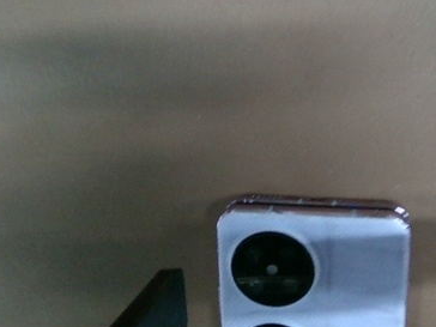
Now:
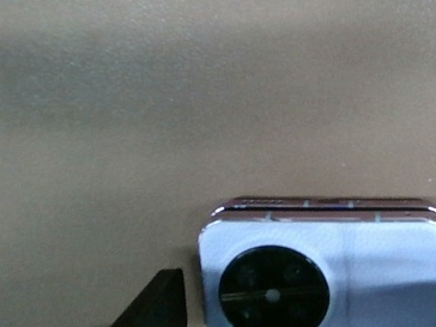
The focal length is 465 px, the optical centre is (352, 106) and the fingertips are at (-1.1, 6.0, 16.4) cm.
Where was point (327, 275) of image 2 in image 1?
[313, 256]
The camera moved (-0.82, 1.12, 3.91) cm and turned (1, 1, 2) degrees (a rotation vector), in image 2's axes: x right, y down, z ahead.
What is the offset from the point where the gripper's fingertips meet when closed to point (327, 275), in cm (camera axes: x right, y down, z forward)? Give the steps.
Same point in image 1: (313, 256)
Lens distortion: small
With the camera's turn undone = (313, 256) rotated by (-1, -1, -2) degrees = (310, 267)
Parallax in x = 310 - 327 = -17 px
Pixels from centre = 310 - 352 = -42 px
Depth = (focal length * move right - pixels from centre * move ahead) / parallax = (465 * (-0.82) - (-42) * 3.91) / (-17) = (-381.3 - (-164.22)) / (-17) = -217.08 / (-17) = 12.8 cm
Right of the camera = (x - centre x) * depth / focal length = (327 - 352) * 12.8 / 465 = -0.7 cm
Down from the camera = (y - centre y) * depth / focal length = (275 - 106) * 12.8 / 465 = 4.7 cm
Offset = (right, down, depth) - fingertips = (-0.7, 4.7, 12.8) - (-1.1, 6.0, 16.4) = (0.4, -1.3, -3.6) cm
If I closed now, would that point be between the fingertips? maybe
